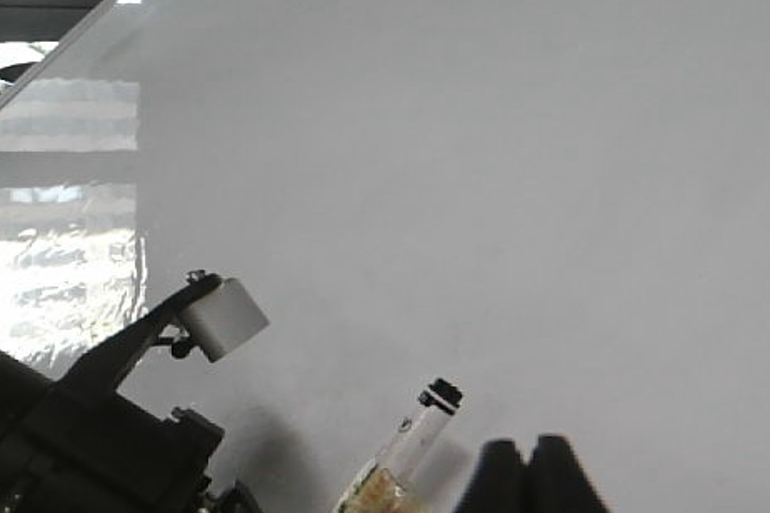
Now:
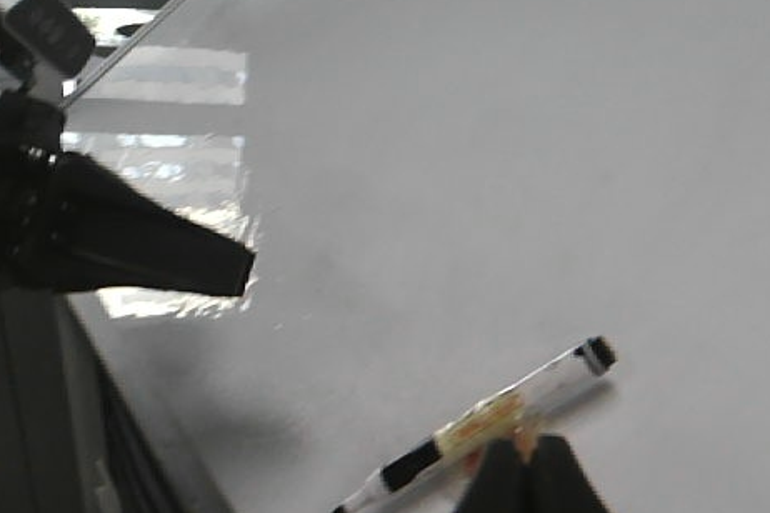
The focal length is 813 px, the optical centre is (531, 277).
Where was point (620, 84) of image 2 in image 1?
[514, 145]
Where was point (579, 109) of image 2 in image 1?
[474, 170]
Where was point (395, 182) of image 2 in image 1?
[294, 244]
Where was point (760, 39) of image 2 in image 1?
[644, 104]
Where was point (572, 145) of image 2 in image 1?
[469, 208]
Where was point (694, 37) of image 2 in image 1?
[582, 100]
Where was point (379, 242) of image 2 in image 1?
[278, 308]
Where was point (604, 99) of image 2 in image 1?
[498, 161]
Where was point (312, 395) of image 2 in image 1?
hidden
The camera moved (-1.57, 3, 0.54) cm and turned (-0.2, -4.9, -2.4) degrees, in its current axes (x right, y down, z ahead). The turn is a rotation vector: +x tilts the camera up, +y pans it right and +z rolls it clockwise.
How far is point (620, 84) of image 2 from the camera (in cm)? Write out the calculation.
Match in image 1: (514, 145)
Lens distortion: small
Corrected for the turn = (514, 145) rotated by (0.2, 4.9, 2.4) degrees = (589, 143)
Disparity in y = 143 − 84 = 59 px
Pixels from centre = 143 − 277 = -134 px
Depth = (focal length × move down − pixels from centre × move ahead) ÷ disparity = (813 × 3 − (-134) × 0.54) ÷ 59 = (2439 − (-72.36)) ÷ 59 = 2511.36 ÷ 59 = 42.6 cm
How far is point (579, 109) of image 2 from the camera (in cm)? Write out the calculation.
Match in image 1: (474, 170)
Lens distortion: small
Corrected for the turn = (474, 170) rotated by (0.2, 4.9, 2.4) degrees = (548, 167)
Disparity in y = 167 − 109 = 58 px
Pixels from centre = 167 − 277 = -110 px
Depth = (focal length × move down − pixels from centre × move ahead) ÷ disparity = (813 × 3 − (-110) × 0.54) ÷ 58 = (2439 − (-59.4)) ÷ 58 = 2498.4 ÷ 58 = 43.1 cm
